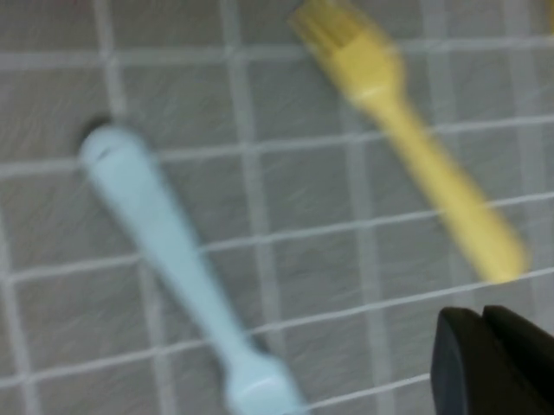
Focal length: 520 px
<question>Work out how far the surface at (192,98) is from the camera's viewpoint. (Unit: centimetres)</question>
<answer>About 21cm</answer>
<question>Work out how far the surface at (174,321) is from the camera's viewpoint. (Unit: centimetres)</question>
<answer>About 21cm</answer>
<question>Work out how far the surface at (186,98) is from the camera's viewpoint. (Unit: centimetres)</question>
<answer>About 21cm</answer>
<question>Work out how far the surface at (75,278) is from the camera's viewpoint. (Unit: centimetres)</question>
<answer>About 20cm</answer>
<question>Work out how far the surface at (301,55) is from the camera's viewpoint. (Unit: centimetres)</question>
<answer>About 23cm</answer>
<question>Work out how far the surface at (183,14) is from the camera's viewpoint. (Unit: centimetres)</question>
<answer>About 21cm</answer>
